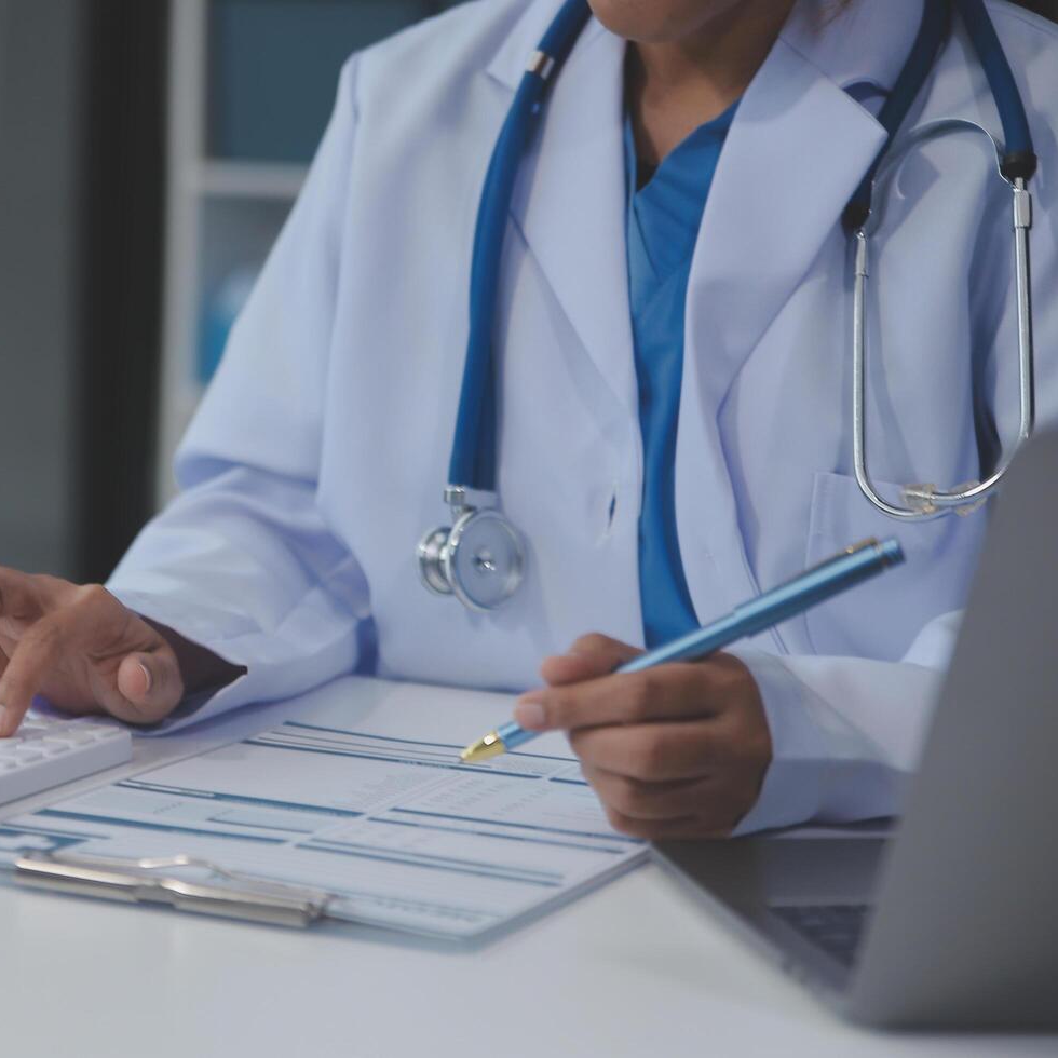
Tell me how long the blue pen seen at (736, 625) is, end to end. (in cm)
14.1 centimetres

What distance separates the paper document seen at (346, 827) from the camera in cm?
82.6 centimetres

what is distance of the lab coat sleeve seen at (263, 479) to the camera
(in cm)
116.3 centimetres

